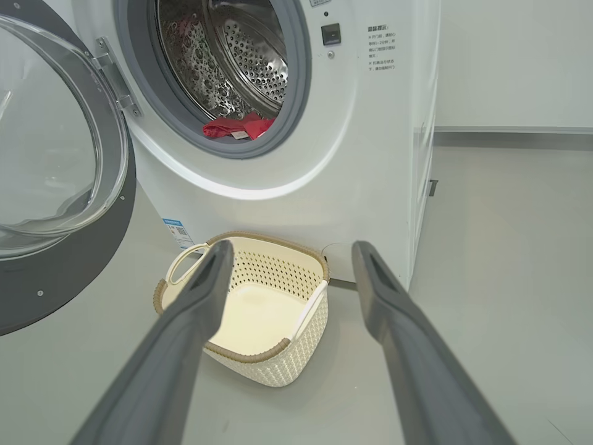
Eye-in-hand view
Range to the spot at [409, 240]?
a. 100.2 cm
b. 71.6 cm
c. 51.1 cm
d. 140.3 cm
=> c
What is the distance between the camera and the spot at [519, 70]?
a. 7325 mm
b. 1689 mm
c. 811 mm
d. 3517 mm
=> c
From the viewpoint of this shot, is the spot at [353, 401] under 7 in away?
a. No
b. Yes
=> a
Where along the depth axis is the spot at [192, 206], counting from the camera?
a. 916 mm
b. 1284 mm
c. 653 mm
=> c
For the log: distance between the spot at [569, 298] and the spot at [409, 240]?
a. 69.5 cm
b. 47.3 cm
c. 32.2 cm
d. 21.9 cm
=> c
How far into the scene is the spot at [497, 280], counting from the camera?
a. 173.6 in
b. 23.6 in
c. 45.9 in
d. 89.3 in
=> b
